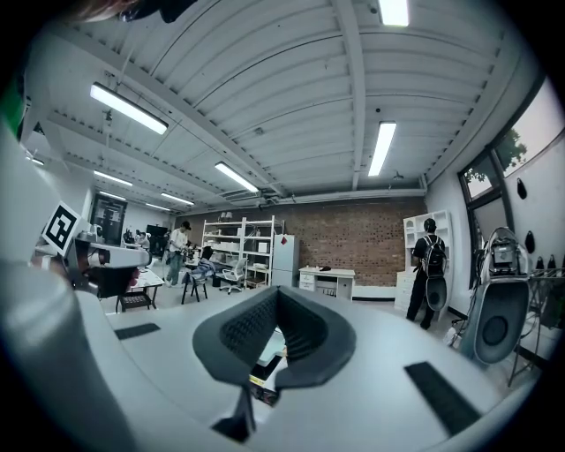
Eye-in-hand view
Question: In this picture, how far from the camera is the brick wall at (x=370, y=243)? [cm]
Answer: 293.3 centimeters

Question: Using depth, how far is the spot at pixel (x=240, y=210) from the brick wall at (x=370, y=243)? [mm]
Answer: 4324 millimeters

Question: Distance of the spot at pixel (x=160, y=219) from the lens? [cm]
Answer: 572.0 centimeters

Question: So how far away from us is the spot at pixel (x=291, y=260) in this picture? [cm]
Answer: 309.9 centimeters

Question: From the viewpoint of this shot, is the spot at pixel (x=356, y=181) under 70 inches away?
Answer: No

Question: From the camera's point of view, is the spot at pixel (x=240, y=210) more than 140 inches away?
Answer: Yes

